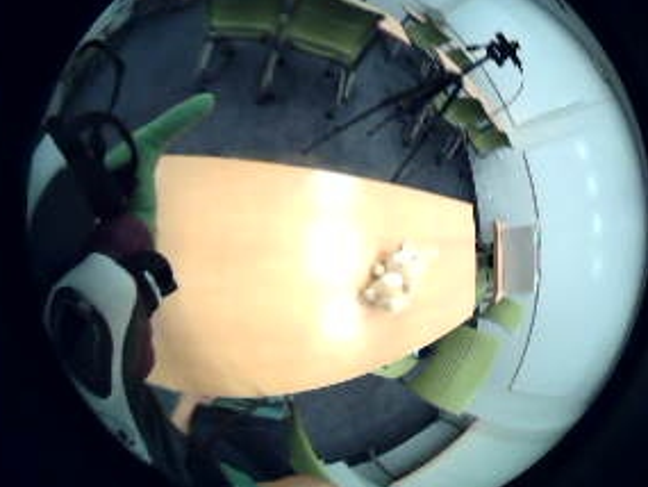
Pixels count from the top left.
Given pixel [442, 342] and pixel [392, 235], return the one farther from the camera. pixel [442, 342]
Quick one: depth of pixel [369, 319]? 349 mm
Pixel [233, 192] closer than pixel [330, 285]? yes
